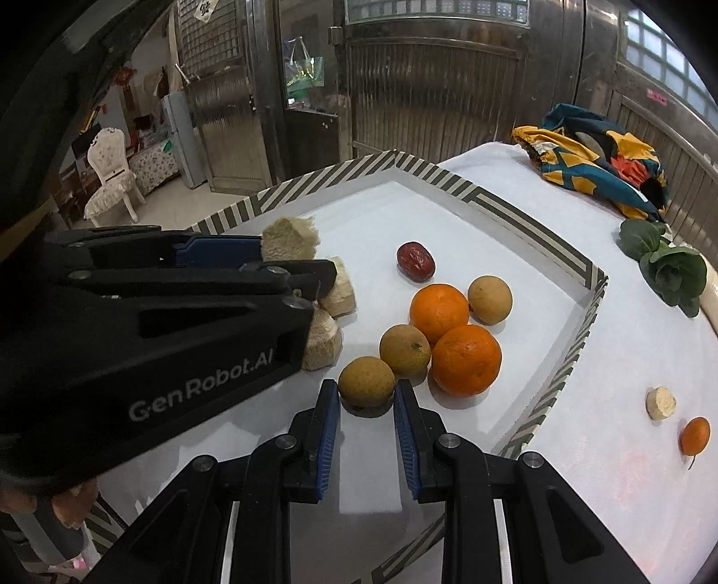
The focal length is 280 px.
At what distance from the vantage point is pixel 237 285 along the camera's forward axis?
0.065 metres

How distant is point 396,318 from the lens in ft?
0.515

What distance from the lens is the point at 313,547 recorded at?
0.285 feet

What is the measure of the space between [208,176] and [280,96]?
1.031 m

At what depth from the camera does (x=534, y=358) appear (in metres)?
0.139

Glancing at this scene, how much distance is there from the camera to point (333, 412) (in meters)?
0.105

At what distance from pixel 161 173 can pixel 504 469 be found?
10.931ft

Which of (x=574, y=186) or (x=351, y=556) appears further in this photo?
(x=574, y=186)

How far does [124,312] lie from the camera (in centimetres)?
3.5

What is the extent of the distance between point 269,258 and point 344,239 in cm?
8.0

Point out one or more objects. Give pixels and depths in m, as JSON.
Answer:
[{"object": "tray", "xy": [530, 225], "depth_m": 0.173}, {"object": "round tan fruit", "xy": [366, 381], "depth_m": 0.114}]

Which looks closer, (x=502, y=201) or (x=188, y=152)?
(x=502, y=201)

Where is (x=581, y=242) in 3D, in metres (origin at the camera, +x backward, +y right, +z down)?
(-0.213, 0.229, -0.080)

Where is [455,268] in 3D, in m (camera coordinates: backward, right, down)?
(-0.181, 0.064, -0.035)

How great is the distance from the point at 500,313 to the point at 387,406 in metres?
0.078

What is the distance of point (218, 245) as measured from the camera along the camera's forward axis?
11.5 centimetres

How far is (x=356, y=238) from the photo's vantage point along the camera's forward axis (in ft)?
0.657

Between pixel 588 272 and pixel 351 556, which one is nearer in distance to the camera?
pixel 351 556
